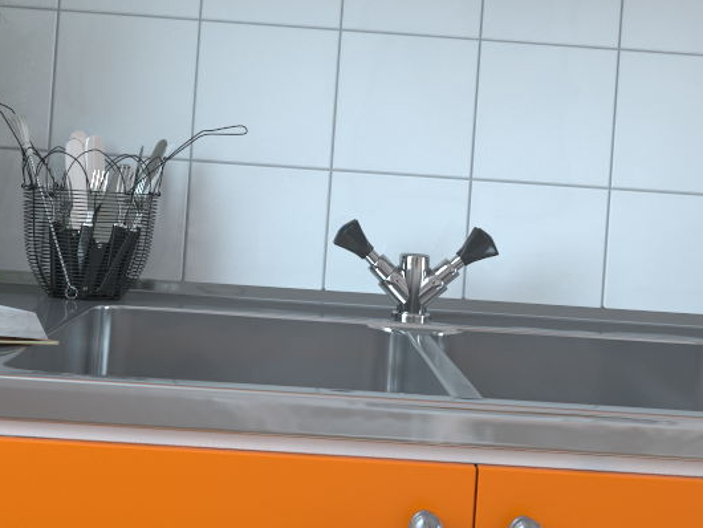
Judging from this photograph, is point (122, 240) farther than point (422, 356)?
Yes

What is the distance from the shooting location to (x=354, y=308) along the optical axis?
4.99ft

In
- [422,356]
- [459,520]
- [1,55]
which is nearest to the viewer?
[459,520]

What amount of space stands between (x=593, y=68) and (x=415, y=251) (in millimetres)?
341

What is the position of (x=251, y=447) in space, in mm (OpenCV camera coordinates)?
(-77, 140, 910)

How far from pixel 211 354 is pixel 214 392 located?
501 millimetres

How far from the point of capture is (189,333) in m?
1.39

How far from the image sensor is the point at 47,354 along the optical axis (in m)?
1.11

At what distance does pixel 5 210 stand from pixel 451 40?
2.07 ft

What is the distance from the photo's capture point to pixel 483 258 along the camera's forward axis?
4.73ft

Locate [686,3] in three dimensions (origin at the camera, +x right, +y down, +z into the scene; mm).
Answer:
(449, -349, 1562)

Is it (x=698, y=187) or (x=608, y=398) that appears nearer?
(x=608, y=398)

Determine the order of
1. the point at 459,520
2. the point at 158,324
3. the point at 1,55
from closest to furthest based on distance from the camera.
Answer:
the point at 459,520 < the point at 158,324 < the point at 1,55

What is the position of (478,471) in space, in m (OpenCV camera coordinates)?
(0.10, 0.16, 0.91)

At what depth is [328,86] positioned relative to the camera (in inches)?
60.9

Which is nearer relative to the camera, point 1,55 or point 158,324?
point 158,324

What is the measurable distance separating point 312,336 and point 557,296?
373 millimetres

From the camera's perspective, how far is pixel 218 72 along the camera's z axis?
1.54 metres

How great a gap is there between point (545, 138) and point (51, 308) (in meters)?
0.68

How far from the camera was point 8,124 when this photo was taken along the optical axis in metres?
1.41

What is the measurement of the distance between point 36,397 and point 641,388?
0.79 meters

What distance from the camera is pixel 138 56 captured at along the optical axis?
1.53m

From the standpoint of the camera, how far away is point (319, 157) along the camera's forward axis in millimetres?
1554
